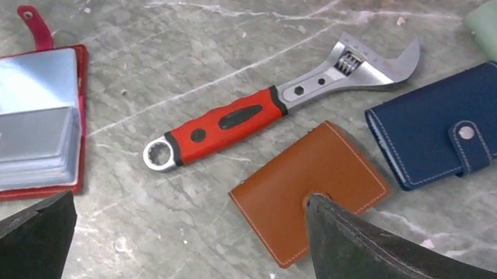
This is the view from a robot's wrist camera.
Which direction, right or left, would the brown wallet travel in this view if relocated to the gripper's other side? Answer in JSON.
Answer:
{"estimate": "left"}
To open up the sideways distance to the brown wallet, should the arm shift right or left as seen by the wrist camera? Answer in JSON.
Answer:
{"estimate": "left"}
